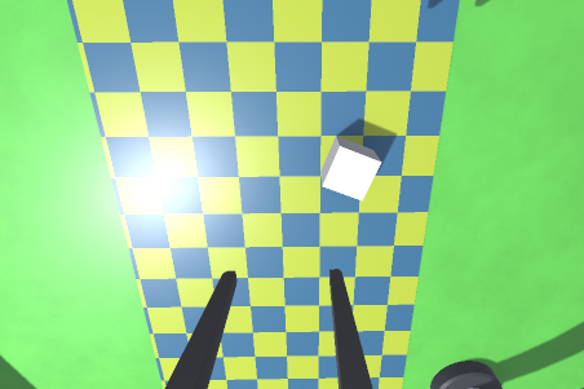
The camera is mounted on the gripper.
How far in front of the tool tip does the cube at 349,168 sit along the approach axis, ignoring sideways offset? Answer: About 19.2 centimetres, forward only.
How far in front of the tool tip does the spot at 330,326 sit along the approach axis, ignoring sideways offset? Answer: About 22.9 centimetres, forward only.
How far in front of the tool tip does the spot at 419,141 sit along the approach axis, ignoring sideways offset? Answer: About 23.3 centimetres, forward only.
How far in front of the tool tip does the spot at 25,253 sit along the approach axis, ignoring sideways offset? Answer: About 23.0 centimetres, forward only.
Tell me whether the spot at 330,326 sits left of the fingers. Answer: no
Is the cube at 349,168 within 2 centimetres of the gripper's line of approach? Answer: no
